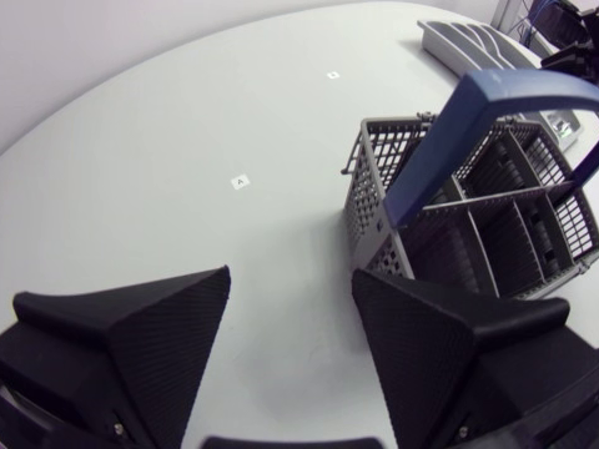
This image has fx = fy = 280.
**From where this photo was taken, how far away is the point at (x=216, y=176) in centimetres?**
30.2 centimeters

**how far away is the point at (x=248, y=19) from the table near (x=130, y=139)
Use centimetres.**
38.0 centimeters

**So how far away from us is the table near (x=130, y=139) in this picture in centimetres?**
32.8 centimeters

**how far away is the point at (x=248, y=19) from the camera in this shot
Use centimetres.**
48.3 centimeters

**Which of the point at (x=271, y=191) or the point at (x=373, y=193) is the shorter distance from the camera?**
The point at (x=373, y=193)

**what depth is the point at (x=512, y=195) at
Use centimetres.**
16.5 centimeters

